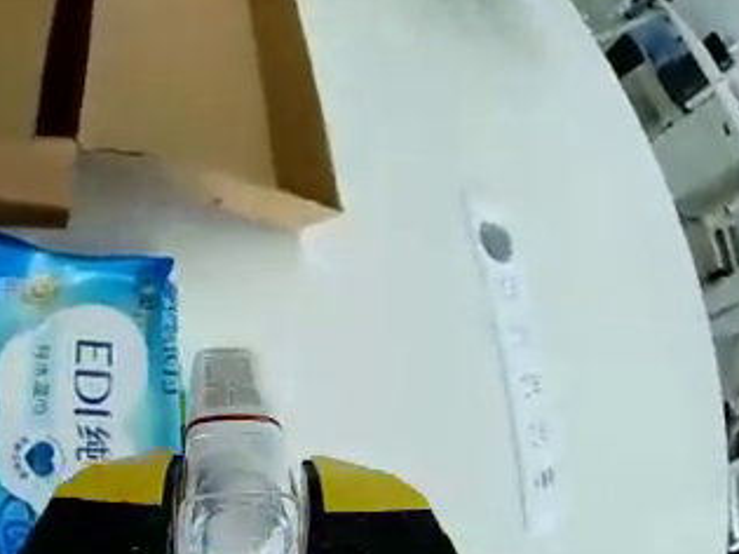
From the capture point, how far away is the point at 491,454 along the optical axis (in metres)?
0.364

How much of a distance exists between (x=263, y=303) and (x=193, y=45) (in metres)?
0.167

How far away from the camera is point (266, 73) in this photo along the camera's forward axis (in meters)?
0.334

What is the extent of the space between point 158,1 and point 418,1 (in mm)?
383

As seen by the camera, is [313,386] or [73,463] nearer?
[73,463]

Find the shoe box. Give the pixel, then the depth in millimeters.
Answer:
(62, 19), 268 millimeters

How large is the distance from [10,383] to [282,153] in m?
0.219

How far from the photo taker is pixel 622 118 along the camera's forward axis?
2.611 ft

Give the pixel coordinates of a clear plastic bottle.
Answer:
[228,503]

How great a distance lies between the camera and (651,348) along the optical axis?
575 millimetres

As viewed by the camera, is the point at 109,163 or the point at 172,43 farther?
the point at 172,43

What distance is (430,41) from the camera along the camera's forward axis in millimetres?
507

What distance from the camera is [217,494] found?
9.6 centimetres

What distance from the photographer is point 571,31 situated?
2.706 ft

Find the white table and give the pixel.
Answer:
[411, 257]

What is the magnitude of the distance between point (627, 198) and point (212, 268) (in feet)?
2.062

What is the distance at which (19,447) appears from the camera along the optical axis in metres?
0.168

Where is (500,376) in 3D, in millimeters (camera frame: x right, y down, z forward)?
(110, 81, 393)

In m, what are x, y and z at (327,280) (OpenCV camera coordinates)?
(-0.028, 0.002, 0.327)

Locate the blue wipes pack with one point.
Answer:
[62,369]

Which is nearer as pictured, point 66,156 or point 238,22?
point 66,156
